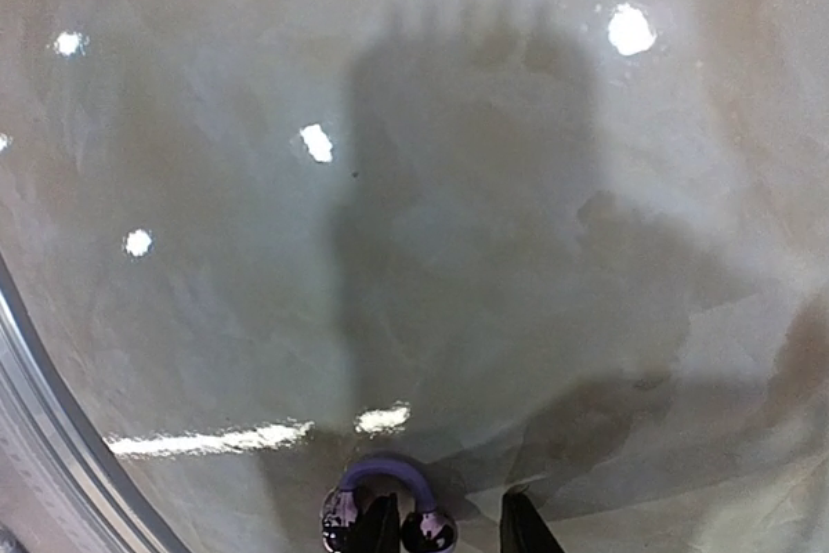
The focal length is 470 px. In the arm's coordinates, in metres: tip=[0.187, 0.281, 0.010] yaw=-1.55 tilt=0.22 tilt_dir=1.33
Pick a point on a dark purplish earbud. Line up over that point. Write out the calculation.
Dark purplish earbud: pixel (429, 531)
Spot straight below the gripper: (450, 516)
Offset right in the image ≈ -0.004 m
Offset up in the image ≈ 0.000 m
Image right, in the arm's axes = (cos(yaw), sin(yaw)) = (cos(-1.55), sin(-1.55)) = (0.021, -1.000)
Image up, in the arm's axes = (-sin(yaw), cos(yaw)) = (1.000, 0.021)
Move = offset right · image right + offset up · image up = -0.004 · (0.021, -1.000) + 0.000 · (1.000, 0.021) = (0.000, 0.004) m
New position = tip + move = (0.187, 0.281) + (0.000, 0.004) = (0.187, 0.285) m
Length of the move = √(0.000² + 0.004²) = 0.004 m
Already lined up (within 0.02 m)? 0.004 < 0.02, so yes
